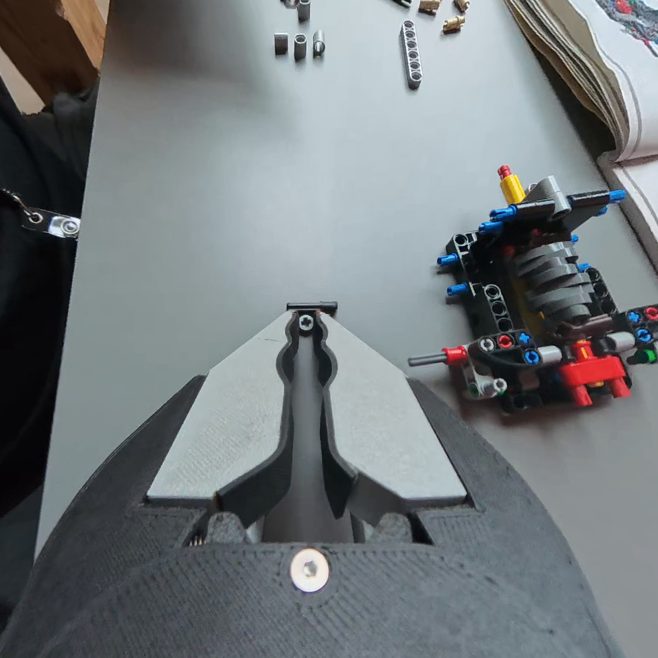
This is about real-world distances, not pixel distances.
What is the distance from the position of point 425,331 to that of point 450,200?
76 mm

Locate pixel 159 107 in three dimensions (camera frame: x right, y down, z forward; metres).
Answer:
(-0.095, -0.123, 0.182)

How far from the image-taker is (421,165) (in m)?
0.19

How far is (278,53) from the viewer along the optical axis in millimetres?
201

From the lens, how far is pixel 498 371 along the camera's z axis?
0.475ft

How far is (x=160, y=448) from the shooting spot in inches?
2.74

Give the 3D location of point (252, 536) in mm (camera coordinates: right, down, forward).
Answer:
(-29, 78, 116)

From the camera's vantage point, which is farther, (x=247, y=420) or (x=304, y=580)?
(x=247, y=420)

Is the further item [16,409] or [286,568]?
[16,409]

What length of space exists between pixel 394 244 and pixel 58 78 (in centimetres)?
110.0

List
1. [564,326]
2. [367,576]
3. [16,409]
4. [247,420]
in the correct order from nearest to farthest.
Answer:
[367,576] < [247,420] < [564,326] < [16,409]

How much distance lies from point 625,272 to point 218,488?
8.55 inches

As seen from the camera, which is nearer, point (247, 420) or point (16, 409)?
point (247, 420)

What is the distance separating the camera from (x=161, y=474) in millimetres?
64

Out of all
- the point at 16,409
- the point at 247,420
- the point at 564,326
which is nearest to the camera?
the point at 247,420

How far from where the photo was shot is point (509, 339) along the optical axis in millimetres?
135

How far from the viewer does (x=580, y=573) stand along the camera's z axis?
0.178 ft

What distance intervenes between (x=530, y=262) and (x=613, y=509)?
0.11 metres

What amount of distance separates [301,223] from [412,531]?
0.15m

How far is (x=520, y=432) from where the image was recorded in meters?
0.15

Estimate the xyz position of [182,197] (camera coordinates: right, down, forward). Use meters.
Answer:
(-0.077, -0.068, 0.167)

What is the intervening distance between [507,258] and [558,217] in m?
0.02

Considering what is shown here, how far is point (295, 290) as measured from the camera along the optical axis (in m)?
0.16
